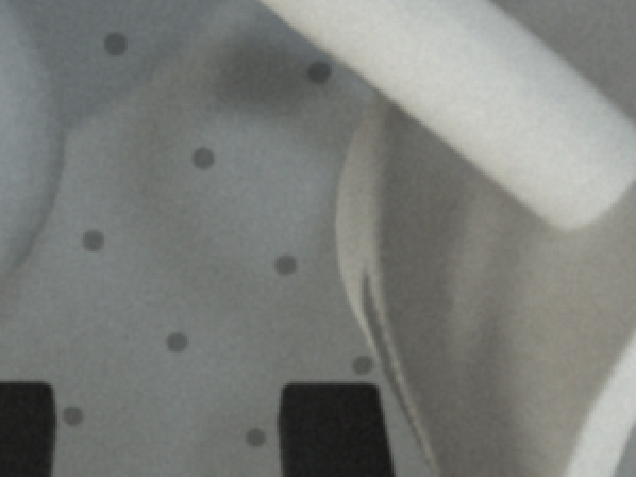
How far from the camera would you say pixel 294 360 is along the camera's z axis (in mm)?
162

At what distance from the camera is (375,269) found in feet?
0.412

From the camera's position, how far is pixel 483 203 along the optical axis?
95mm

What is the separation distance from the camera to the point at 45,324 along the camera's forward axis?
154 millimetres

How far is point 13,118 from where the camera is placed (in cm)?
10.4

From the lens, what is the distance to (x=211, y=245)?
15.4 centimetres
